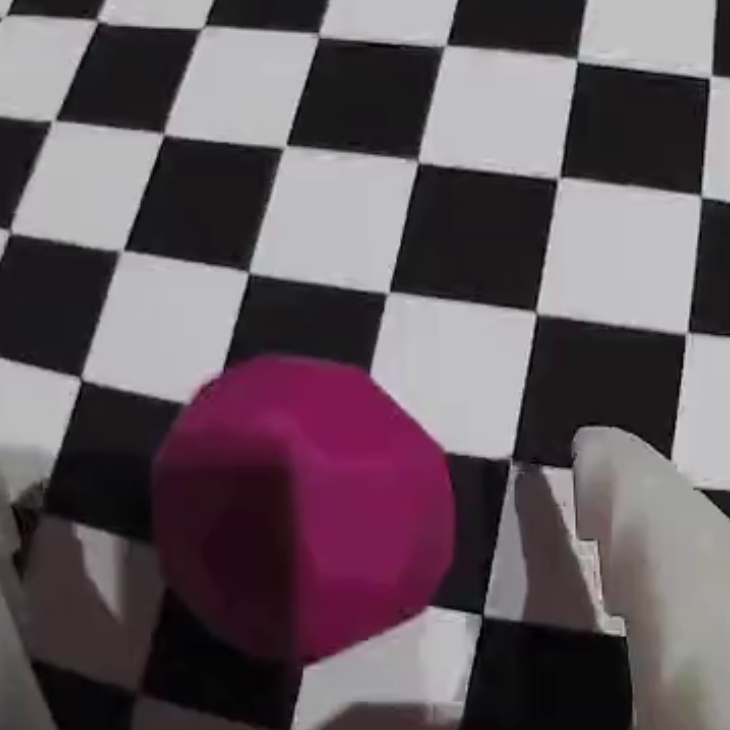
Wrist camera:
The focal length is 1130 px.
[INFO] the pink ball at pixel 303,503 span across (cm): 3.2
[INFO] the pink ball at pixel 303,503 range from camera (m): 0.106
